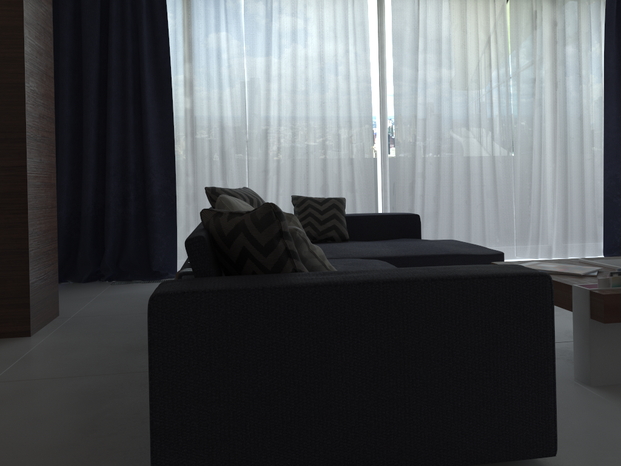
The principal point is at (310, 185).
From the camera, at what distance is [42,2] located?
3.00m

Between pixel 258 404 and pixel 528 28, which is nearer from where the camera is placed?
pixel 258 404

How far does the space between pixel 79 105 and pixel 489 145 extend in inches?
139

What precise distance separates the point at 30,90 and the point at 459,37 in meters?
3.54

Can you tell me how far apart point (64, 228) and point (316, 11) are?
2.76 m

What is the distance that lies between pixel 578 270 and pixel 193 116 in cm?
320

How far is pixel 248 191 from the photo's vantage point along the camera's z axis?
3765mm

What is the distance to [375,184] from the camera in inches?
191

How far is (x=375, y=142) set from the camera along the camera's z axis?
15.9 feet

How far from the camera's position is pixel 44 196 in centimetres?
297

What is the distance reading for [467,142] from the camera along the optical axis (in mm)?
4768

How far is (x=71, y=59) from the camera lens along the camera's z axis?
4.32m

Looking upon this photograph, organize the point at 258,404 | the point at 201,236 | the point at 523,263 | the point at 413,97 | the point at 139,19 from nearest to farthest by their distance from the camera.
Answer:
the point at 258,404 < the point at 201,236 < the point at 523,263 < the point at 139,19 < the point at 413,97

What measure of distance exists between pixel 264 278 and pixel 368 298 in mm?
256

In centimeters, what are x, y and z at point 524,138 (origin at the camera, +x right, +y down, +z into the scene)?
(196, -43, 492)

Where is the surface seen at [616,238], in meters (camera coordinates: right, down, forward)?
(2.86, 0.50, 5.01)

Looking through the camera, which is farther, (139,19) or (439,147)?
(439,147)

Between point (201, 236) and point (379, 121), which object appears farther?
point (379, 121)

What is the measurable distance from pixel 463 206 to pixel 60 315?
131 inches

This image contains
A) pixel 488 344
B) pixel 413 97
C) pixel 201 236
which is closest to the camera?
pixel 488 344

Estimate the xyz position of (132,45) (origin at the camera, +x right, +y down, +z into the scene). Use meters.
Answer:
(-1.46, -1.15, 4.40)

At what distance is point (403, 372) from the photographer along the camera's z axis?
1300 mm

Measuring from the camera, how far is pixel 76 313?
3218 millimetres
